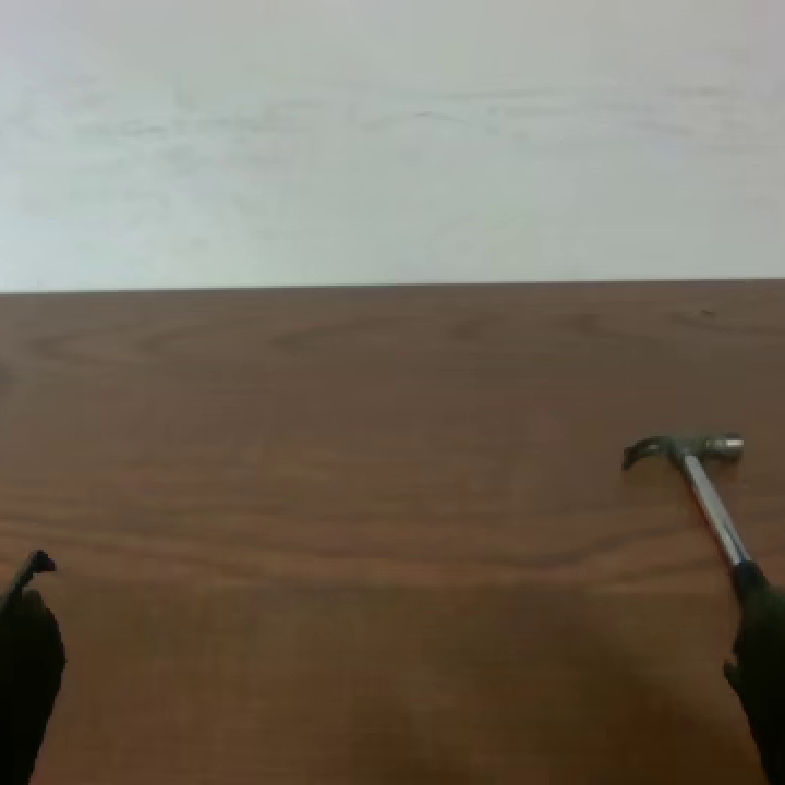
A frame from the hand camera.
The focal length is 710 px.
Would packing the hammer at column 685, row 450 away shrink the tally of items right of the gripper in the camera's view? Yes.
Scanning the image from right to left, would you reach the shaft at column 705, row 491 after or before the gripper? Before.
